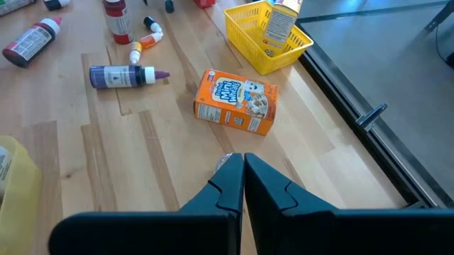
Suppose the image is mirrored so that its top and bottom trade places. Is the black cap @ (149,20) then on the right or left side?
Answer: Left
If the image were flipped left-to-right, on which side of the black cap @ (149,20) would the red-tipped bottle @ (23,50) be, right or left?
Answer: Right
